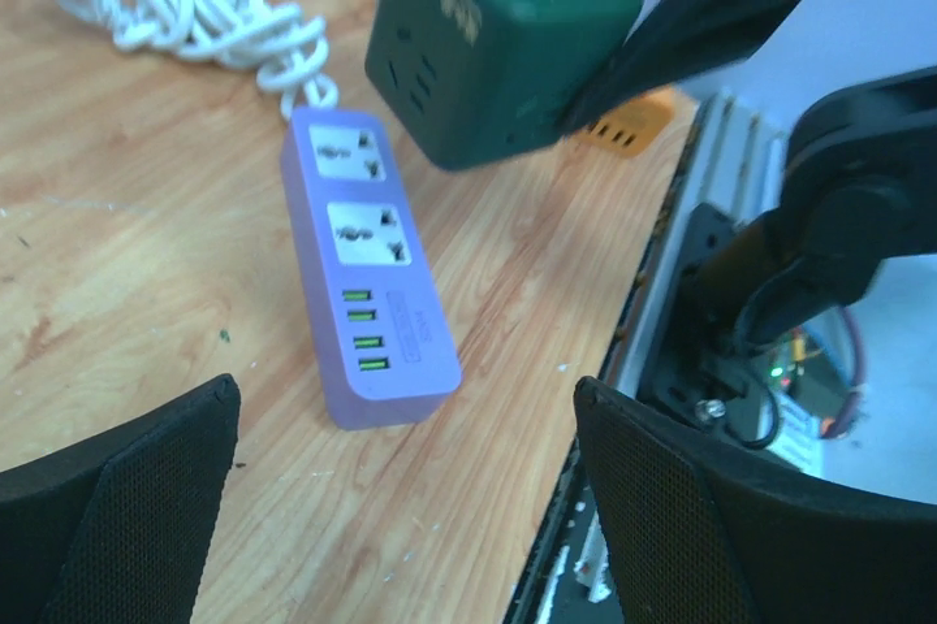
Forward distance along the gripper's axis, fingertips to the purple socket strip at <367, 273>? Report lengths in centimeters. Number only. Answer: 8.5
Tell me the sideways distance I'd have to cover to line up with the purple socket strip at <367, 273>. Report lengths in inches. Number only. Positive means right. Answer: -0.7
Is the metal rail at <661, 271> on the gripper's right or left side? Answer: right
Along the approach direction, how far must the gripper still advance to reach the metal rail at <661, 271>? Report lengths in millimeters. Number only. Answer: 173
